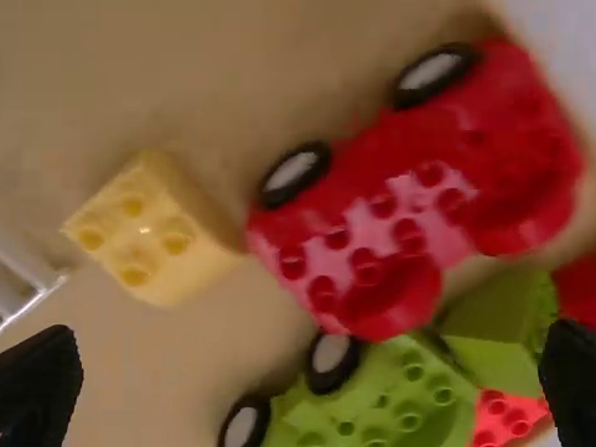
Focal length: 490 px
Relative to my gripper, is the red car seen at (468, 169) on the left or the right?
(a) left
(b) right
(b) right

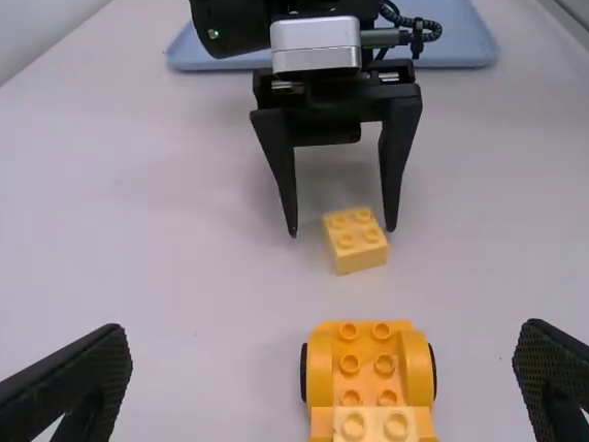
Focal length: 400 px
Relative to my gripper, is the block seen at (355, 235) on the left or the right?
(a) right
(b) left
(a) right

